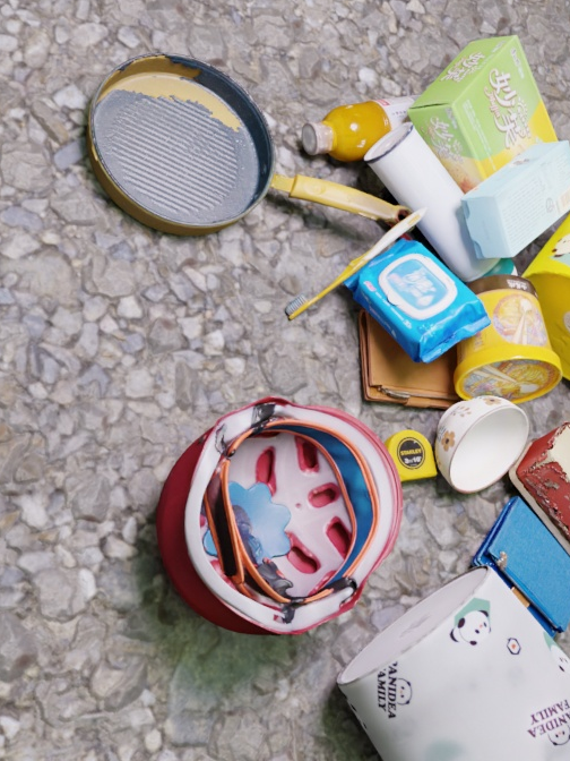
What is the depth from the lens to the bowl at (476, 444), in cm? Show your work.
Edge pixels: (480, 396), (480, 491)
Real size parallel to the image plane ≈ 10.5 cm
Apparent size = 491 - 396 = 95 px
Focal length ≈ 1040 px
Distance = focal length · real size / apparent size = 1040 · 10.5 / 95 = 114.9 cm
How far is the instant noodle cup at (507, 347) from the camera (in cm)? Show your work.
Edge pixels: (510, 274), (511, 401)
Real size parallel to the image plane ≈ 14.2 cm
Apparent size = √((511 - 510)² + (401 - 274)²) = 127 px
Distance = focal length · real size / apparent size = 1040 · 14.2 / 127 = 116.3 cm
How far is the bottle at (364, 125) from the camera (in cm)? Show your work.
Edge pixels: (299, 138), (406, 119)
Real size parallel to the image plane ≈ 12.6 cm
Apparent size = √((406 - 299)² + (138 - 119)²) = 109 px
Distance = focal length · real size / apparent size = 1040 · 12.6 / 109 = 120.2 cm
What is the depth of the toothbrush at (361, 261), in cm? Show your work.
Edge pixels: (286, 316), (426, 211)
Real size parallel to the image plane ≈ 18.8 cm
Apparent size = √((426 - 286)² + (316 - 211)²) = 175 px
Distance = focal length · real size / apparent size = 1040 · 18.8 / 175 = 111.7 cm
